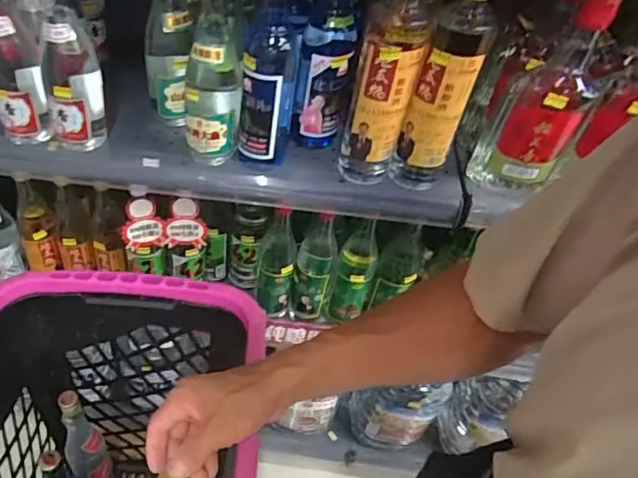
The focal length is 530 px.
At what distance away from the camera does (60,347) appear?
2.440 ft

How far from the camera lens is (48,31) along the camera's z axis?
0.58 metres

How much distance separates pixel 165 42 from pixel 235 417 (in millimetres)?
511

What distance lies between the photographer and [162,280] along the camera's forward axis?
2.247ft

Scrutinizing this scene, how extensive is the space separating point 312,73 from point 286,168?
0.395ft

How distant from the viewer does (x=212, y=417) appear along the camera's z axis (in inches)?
16.26

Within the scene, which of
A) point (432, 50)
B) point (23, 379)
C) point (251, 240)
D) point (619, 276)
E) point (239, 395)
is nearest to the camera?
point (619, 276)

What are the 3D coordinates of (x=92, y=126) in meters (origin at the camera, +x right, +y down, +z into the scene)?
(-0.316, -0.156, 0.705)

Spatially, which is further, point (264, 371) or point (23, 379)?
point (23, 379)

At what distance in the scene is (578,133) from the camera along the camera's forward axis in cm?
69.6

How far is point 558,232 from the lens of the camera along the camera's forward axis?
35.0 centimetres

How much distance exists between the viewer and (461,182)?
72.7 centimetres

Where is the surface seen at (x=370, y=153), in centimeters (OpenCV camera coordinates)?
(5.6, -10.3, 68.9)

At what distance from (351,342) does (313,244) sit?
1.360 ft

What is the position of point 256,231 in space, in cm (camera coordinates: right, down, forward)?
(-11.5, -1.1, 93.4)

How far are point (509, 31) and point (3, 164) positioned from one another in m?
0.69

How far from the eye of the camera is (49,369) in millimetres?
762

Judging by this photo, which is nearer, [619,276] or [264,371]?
[619,276]

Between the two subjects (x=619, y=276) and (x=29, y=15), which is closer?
(x=619, y=276)

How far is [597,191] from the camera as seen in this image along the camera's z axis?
0.32 metres

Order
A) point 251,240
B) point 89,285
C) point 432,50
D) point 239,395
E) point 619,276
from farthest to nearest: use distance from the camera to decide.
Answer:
point 251,240, point 89,285, point 432,50, point 239,395, point 619,276

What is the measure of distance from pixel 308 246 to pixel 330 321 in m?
0.17

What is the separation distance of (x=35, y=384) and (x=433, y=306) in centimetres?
64.2
